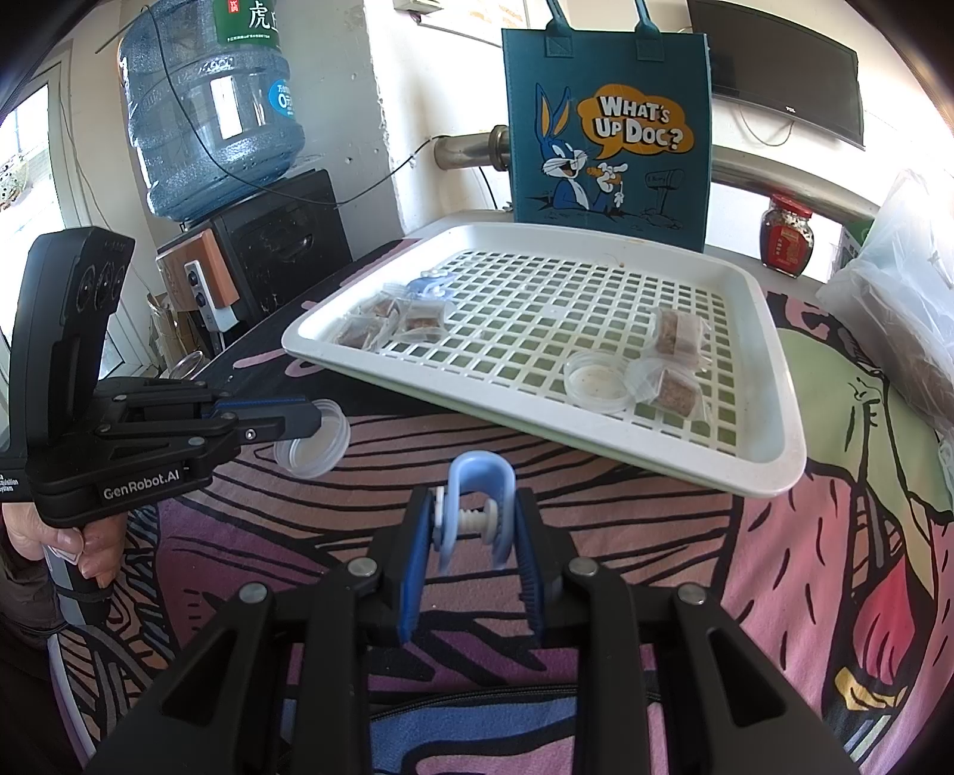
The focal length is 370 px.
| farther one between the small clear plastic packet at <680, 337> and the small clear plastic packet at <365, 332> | small clear plastic packet at <365, 332> |
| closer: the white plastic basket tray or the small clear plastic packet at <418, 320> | small clear plastic packet |
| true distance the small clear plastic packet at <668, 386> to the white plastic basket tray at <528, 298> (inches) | 6 |
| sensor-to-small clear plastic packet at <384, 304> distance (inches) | 10 |
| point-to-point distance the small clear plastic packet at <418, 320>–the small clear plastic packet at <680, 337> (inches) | 6 |
